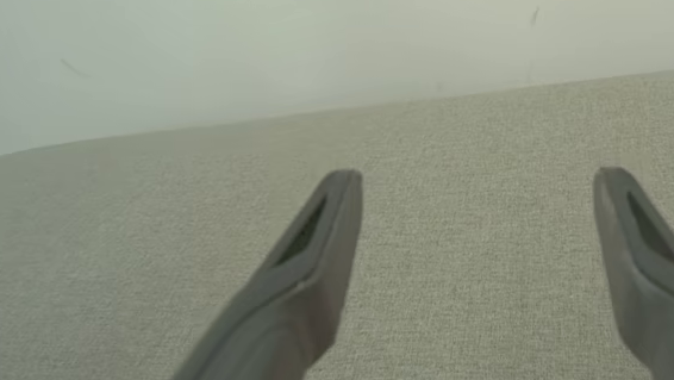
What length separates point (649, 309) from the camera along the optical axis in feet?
0.24

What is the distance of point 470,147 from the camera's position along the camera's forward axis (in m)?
0.38

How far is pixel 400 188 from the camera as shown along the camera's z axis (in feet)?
1.21

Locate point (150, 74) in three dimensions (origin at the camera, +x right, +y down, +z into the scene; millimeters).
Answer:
(-214, -139, 761)

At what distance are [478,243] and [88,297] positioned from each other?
23.0 centimetres

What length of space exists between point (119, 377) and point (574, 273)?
22.8cm

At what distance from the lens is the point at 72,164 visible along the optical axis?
0.57 metres

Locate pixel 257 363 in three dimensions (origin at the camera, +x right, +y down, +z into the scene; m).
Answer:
(-0.008, 0.020, 0.075)

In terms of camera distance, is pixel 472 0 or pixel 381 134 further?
pixel 472 0

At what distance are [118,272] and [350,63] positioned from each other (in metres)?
0.34

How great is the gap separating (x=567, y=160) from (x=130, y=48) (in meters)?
0.57

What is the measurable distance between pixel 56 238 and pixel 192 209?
10.2cm

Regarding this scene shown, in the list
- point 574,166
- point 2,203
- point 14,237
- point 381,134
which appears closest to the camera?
point 574,166

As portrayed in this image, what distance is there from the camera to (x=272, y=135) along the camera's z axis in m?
0.49

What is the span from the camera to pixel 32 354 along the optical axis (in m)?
0.37

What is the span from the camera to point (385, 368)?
0.894 feet

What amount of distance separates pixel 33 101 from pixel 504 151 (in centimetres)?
69.8

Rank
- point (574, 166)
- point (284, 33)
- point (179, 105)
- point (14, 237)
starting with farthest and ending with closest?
1. point (179, 105)
2. point (284, 33)
3. point (14, 237)
4. point (574, 166)

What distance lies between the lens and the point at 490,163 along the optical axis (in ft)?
1.18

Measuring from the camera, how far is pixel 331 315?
0.297ft

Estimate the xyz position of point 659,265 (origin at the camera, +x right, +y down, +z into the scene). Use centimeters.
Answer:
(4.4, 1.1, 7.5)

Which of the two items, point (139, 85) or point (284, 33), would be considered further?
point (139, 85)
